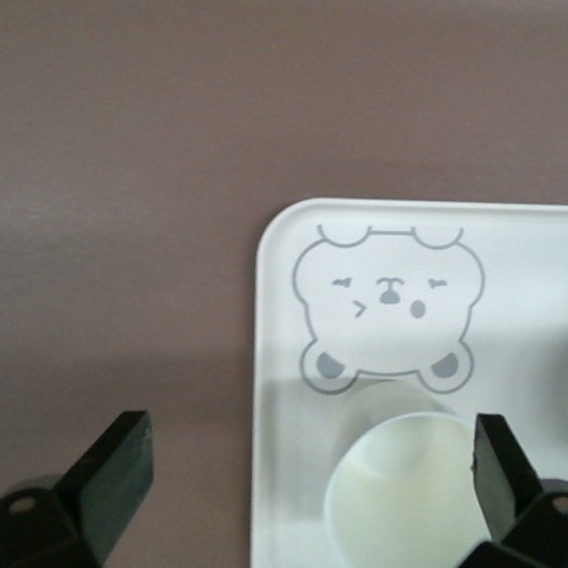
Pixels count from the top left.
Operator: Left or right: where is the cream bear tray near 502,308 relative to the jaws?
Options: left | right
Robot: right
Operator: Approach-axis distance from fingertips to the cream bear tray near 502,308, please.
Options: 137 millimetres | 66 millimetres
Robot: 137 millimetres
